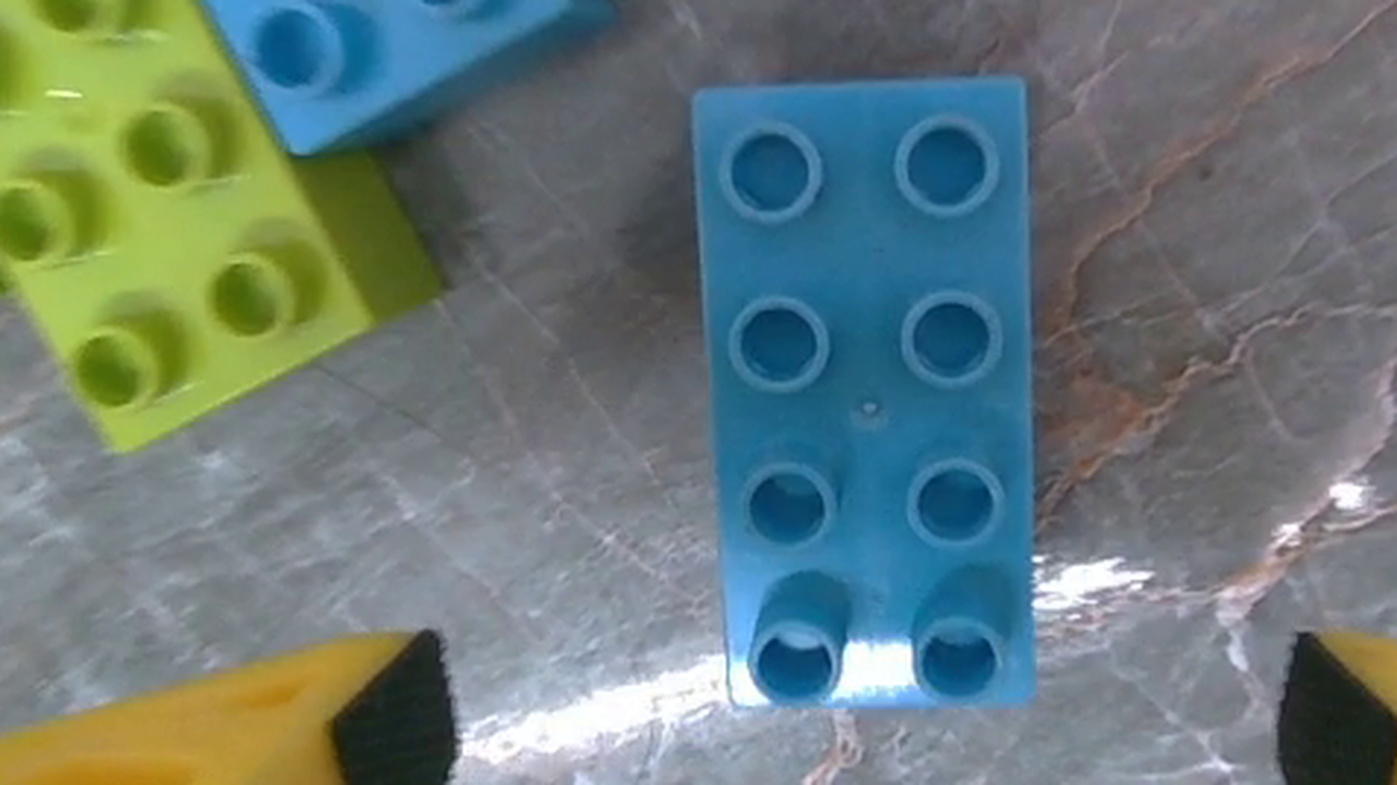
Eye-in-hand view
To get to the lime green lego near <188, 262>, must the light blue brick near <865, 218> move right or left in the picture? Left.
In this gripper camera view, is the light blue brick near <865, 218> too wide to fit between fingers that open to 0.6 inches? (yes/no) Yes.
